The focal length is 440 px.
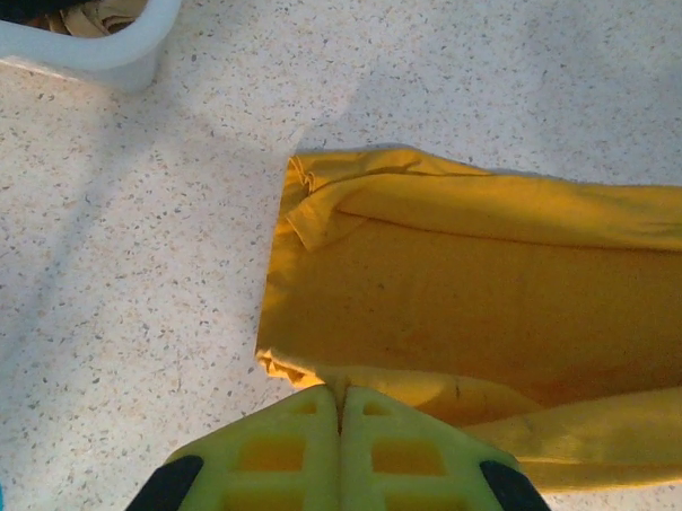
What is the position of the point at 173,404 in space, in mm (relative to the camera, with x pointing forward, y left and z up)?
(266, 102, -91)

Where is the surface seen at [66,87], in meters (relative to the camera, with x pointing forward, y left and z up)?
(0.282, 0.181, 0.111)

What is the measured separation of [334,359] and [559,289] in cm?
17.1

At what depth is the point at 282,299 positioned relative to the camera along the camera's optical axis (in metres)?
0.286

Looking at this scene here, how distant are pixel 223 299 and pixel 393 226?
0.125 metres

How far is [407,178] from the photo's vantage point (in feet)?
0.982

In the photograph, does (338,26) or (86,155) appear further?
(338,26)

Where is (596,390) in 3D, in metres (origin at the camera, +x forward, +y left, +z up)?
(0.317, -0.184, -0.097)

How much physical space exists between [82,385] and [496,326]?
0.268m

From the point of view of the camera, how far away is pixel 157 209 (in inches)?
11.09

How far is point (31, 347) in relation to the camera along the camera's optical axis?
0.257m

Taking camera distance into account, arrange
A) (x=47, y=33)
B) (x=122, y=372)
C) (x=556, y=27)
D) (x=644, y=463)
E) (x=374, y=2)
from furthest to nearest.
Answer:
(x=556, y=27)
(x=374, y=2)
(x=644, y=463)
(x=122, y=372)
(x=47, y=33)

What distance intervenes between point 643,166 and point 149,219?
0.377 meters

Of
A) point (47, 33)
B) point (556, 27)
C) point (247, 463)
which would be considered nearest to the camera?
point (247, 463)

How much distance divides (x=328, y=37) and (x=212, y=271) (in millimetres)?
190

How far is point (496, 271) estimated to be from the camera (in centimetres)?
31.4

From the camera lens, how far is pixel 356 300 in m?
0.294

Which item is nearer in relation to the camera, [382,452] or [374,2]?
[382,452]

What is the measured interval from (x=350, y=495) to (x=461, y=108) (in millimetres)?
322

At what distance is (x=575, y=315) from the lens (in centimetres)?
31.7

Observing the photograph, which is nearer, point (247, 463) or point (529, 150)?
point (247, 463)

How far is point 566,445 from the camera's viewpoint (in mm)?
288

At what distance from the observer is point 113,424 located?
0.849 feet
